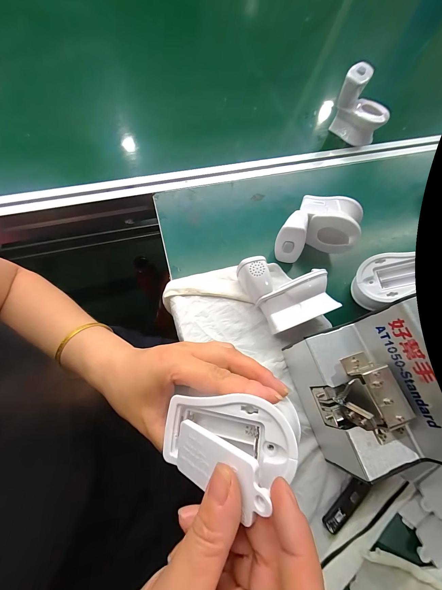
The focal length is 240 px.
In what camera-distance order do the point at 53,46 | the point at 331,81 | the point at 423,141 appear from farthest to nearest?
the point at 331,81
the point at 53,46
the point at 423,141

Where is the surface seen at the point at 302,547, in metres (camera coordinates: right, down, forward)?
(0.034, 0.107, 0.100)

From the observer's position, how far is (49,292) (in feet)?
0.952

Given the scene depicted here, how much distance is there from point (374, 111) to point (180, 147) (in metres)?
0.754

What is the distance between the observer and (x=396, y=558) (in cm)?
22.6

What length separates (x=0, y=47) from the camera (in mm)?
685

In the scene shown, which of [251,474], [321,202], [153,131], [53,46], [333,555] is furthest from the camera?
[153,131]

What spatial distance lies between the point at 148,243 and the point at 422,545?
0.906m

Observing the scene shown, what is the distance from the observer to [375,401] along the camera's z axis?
19.6 centimetres

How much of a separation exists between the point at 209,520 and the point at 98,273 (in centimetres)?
88.1

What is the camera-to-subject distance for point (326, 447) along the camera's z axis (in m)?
0.265

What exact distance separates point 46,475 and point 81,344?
0.102 meters

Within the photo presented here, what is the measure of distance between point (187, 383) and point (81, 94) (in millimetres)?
981

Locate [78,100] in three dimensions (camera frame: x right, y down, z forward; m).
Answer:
(-0.453, -0.617, 0.750)

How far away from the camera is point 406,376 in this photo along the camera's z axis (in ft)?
0.652

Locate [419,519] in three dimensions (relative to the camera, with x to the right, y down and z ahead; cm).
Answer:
(20.6, 23.4, 24.6)

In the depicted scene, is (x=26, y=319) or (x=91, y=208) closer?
(x=26, y=319)

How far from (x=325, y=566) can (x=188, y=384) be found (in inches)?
8.96

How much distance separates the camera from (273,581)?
11.0 cm

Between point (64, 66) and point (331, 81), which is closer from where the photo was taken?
point (64, 66)

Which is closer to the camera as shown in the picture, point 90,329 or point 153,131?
point 90,329

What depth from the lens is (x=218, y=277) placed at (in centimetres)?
33.6

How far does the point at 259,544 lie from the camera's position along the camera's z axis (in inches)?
4.69
